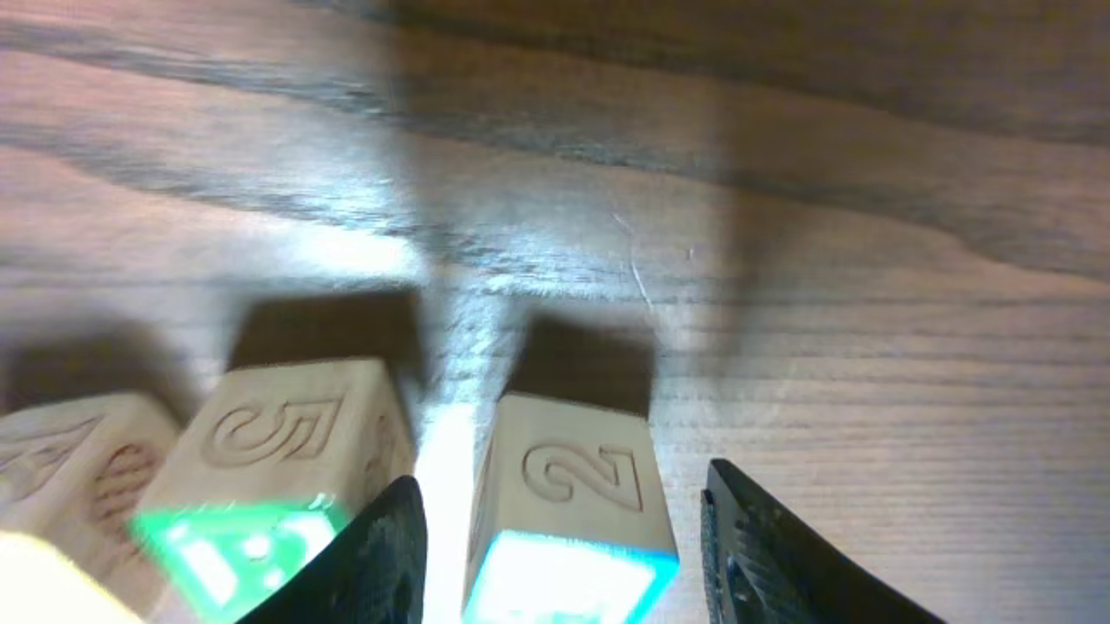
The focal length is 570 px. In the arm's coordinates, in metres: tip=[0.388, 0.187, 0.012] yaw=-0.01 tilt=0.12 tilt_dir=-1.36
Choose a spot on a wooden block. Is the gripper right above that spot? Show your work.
Wooden block: pixel (573, 557)
Spot straight below the gripper: (548, 516)
Offset right in the picture ~ 0.003 m
Offset up in the picture ~ 0.004 m
Picture right, in the arm's axes = (cos(yaw), sin(yaw)) = (cos(-0.01), sin(-0.01)) = (1.000, -0.010)
Picture up, in the arm's axes = (-sin(yaw), cos(yaw)) = (0.010, 1.000)
Move = offset right * picture right + offset up * picture up = 0.003 * (1.000, -0.010) + 0.004 * (0.010, 1.000) = (0.003, 0.004) m
New position = tip + move = (0.388, 0.187) + (0.003, 0.004) = (0.391, 0.191) m
Length of the move = sqrt(0.003**2 + 0.004**2) = 0.005 m
Lined up (within 0.02 m)? 0.005 < 0.02, so yes
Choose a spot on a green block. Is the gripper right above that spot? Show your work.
Green block: pixel (229, 552)
Spot straight below the gripper: (548, 516)
Offset right in the picture ~ -0.045 m
Offset up in the picture ~ 0.009 m, ignoring height (the point only appears below the landing spot because of the viewpoint)
Picture right, in the arm's axes = (cos(yaw), sin(yaw)) = (cos(-0.01), sin(-0.01)) = (1.000, -0.010)
Picture up, in the arm's axes = (-sin(yaw), cos(yaw)) = (0.010, 1.000)
Move = offset right * picture right + offset up * picture up = -0.045 * (1.000, -0.010) + 0.009 * (0.010, 1.000) = (-0.045, 0.009) m
New position = tip + move = (0.388, 0.187) + (-0.045, 0.009) = (0.343, 0.196) m
Length of the move = sqrt((-0.045)**2 + 0.009**2) = 0.046 m
Lined up (within 0.02 m)? 0.046 >= 0.02, so no
